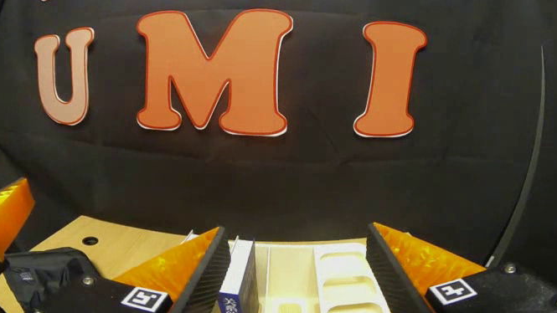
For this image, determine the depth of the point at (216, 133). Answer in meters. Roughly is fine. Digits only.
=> 0.57
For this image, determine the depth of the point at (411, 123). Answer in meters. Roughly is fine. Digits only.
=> 0.56
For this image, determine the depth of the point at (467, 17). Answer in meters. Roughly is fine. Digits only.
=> 0.46
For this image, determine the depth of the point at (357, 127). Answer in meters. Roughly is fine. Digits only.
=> 0.57
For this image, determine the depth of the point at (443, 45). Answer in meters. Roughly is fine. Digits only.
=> 0.49
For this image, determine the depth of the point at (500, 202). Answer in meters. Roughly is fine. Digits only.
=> 0.66
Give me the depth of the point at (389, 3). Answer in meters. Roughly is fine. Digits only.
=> 0.46
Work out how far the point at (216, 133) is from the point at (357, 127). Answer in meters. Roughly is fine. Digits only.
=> 0.31
